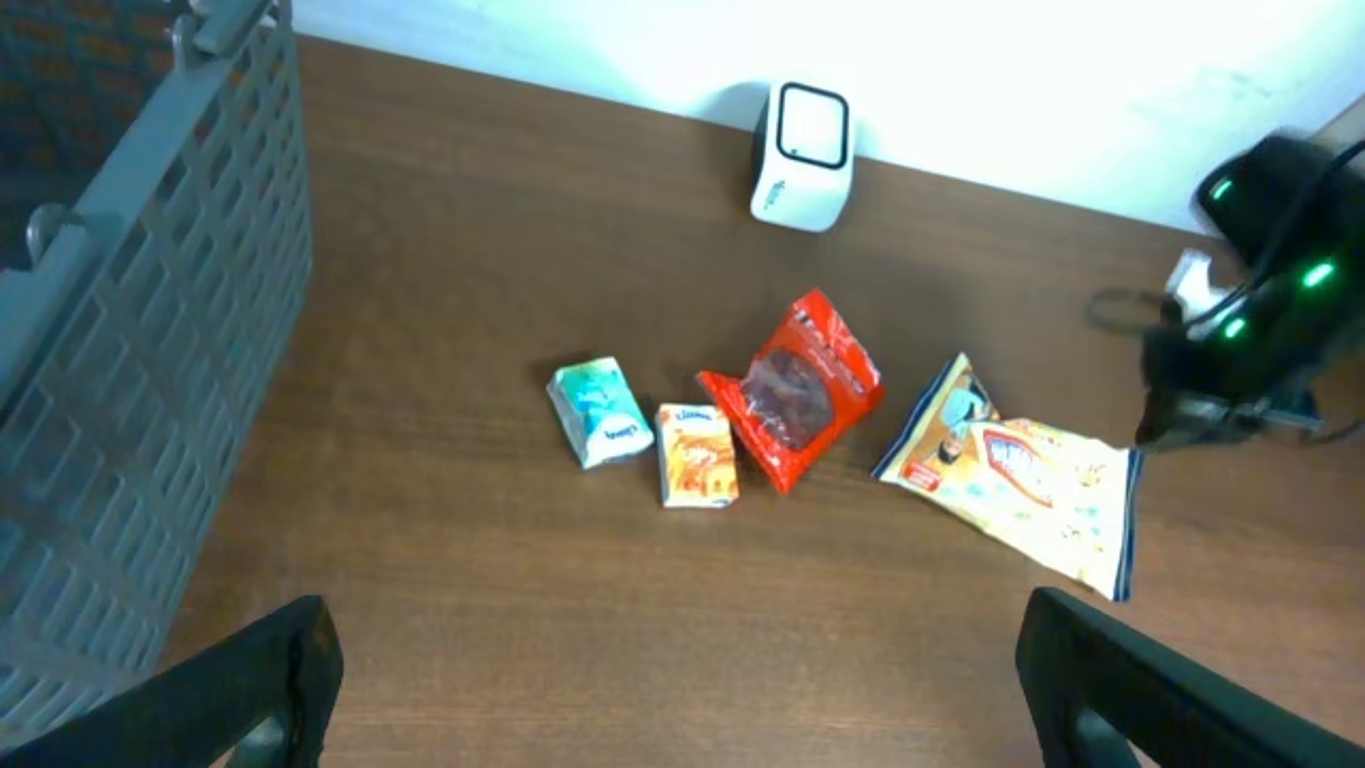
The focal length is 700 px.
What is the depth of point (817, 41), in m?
0.674
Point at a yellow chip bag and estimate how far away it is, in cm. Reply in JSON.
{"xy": [1026, 478], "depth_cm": 57.3}
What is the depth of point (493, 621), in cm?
43.6
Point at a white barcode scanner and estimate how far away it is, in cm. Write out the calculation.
Location: (803, 131)
Edge pixels: (799, 228), (806, 85)
Span in pixels = sqrt((806 - 799)**2 + (228 - 85)**2) = 143 px
Physical span ~ 13.5 cm
Distance from the camera = focal length * physical span / span in pixels = 700 * 13.5 / 143 = 66.1 cm
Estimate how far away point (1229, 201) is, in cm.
43.6
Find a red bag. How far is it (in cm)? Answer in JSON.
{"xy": [807, 391], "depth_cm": 55.2}
